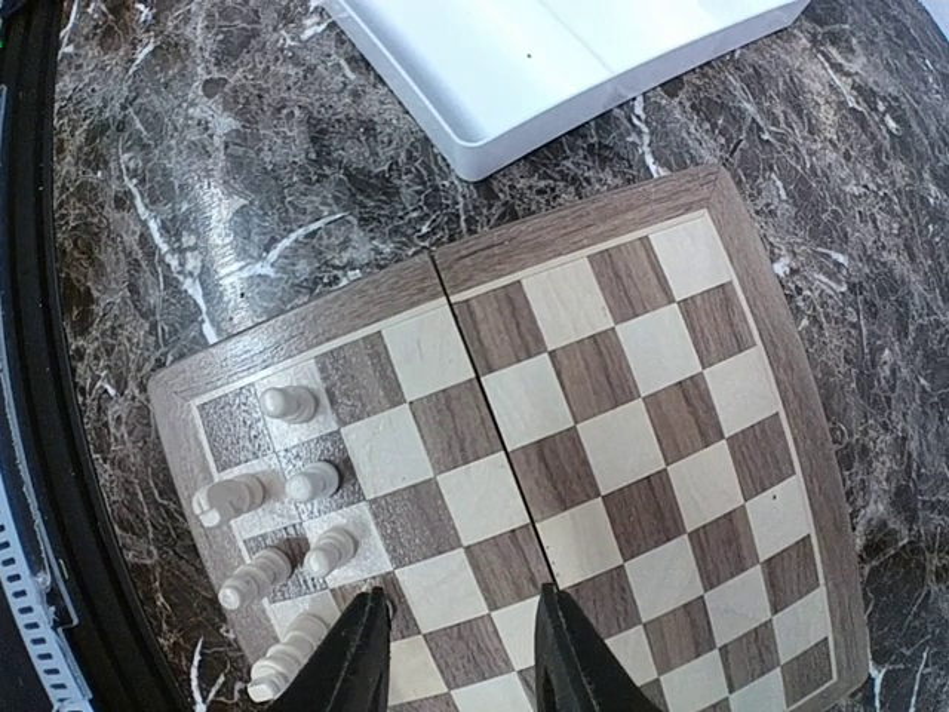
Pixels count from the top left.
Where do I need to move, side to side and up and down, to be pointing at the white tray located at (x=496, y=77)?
1.7 cm right; 11.6 cm up
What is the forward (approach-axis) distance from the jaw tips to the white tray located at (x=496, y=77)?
about 21.0 cm
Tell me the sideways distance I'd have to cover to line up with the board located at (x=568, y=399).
4.1 cm right
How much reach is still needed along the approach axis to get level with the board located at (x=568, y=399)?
about 10.7 cm
